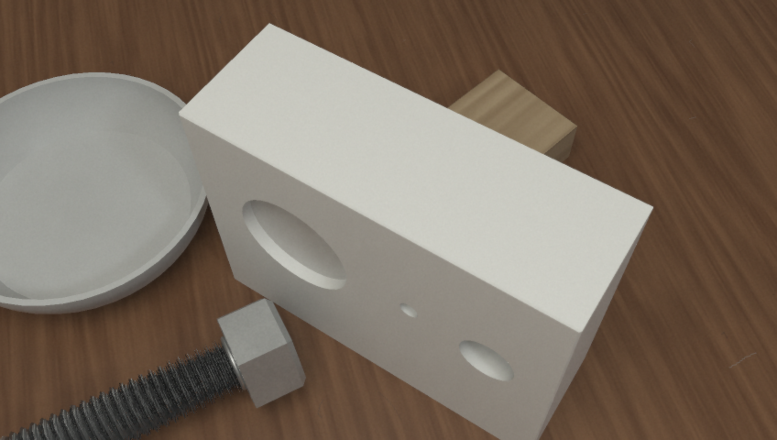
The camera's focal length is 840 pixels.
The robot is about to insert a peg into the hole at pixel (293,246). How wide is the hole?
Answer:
3.9 cm
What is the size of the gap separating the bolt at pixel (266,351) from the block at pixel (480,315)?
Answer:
0.6 cm
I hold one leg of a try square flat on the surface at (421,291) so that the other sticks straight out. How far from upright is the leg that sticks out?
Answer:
90 degrees
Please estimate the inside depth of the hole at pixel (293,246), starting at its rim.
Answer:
0.4 cm
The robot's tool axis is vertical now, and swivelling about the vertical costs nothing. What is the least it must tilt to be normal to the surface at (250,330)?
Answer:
0 degrees
